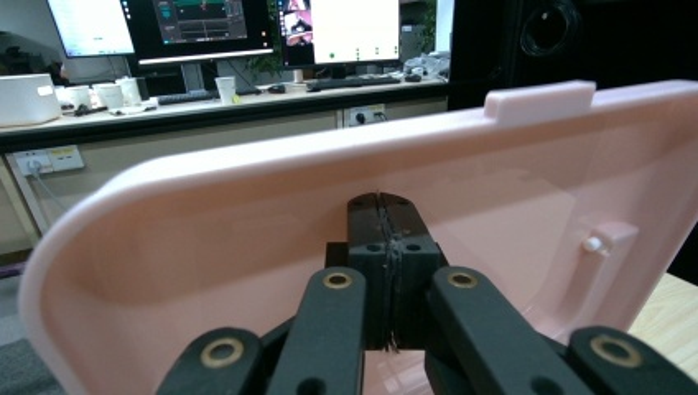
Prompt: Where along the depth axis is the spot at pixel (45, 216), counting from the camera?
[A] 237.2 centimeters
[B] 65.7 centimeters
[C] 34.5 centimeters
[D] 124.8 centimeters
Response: [D] 124.8 centimeters

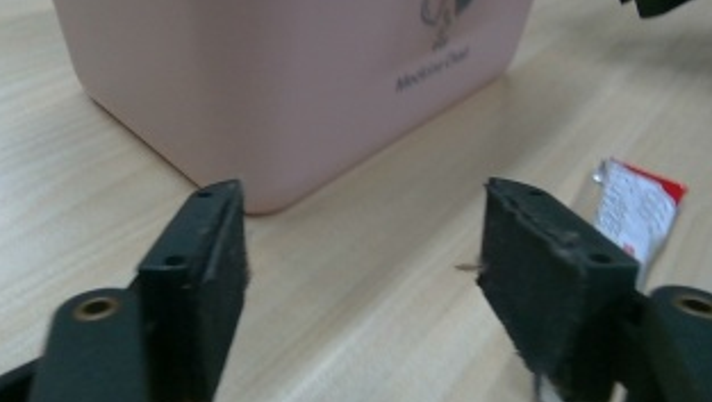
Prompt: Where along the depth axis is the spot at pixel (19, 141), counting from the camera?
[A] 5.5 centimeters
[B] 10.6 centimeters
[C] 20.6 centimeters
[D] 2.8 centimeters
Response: [C] 20.6 centimeters

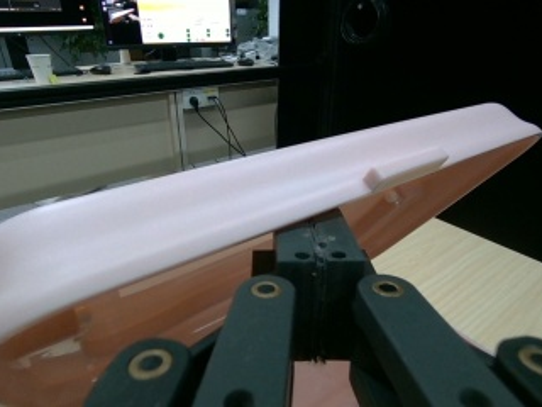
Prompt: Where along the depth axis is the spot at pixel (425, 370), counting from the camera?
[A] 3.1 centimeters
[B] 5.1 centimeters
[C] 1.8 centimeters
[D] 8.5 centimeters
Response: [B] 5.1 centimeters

